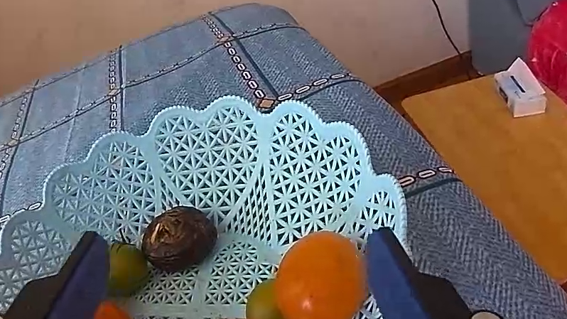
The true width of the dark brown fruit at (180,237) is 39 millimetres.
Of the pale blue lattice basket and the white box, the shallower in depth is the pale blue lattice basket.
